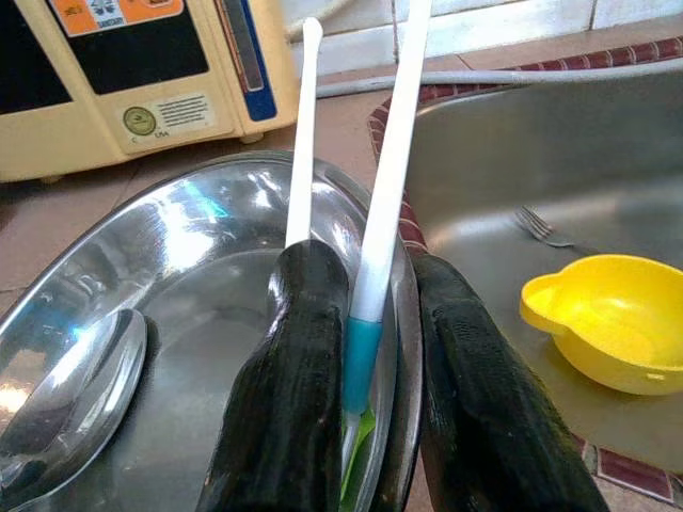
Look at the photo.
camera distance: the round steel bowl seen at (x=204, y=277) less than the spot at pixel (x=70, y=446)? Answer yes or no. No
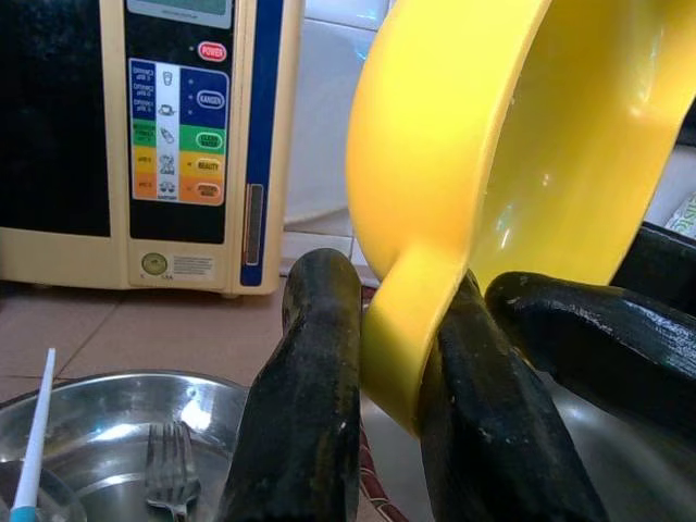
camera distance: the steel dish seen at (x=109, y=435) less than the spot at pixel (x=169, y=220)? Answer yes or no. Yes
